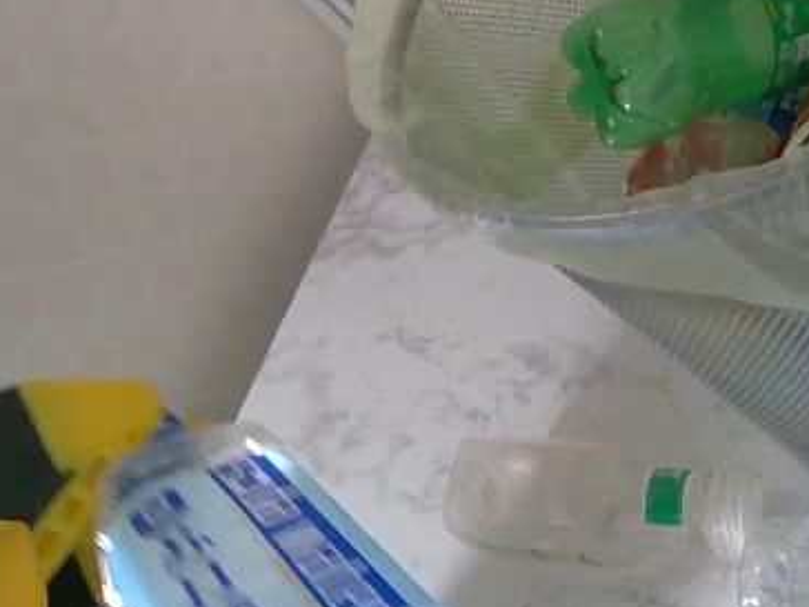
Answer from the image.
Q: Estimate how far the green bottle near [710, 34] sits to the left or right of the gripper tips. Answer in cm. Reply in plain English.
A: The lateral shift required before the jaws line up with the green bottle near [710, 34] is 10.3 centimeters right.
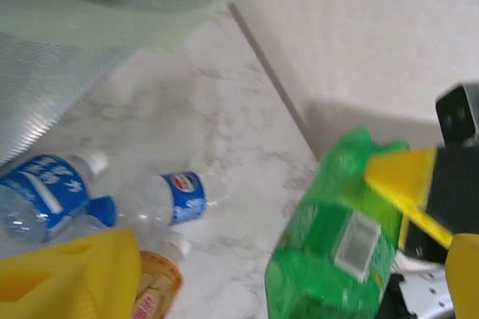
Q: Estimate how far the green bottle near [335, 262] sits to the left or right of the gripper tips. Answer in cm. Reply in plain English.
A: The lateral shift required before the jaws line up with the green bottle near [335, 262] is 2.0 centimeters right.
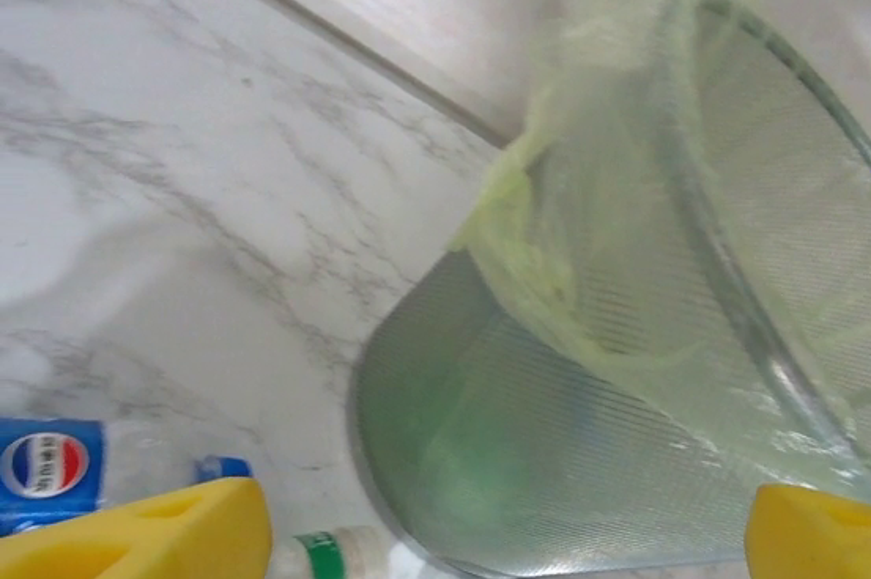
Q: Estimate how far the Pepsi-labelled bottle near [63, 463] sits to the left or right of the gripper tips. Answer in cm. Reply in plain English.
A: The lateral shift required before the jaws line up with the Pepsi-labelled bottle near [63, 463] is 18.0 centimeters left.
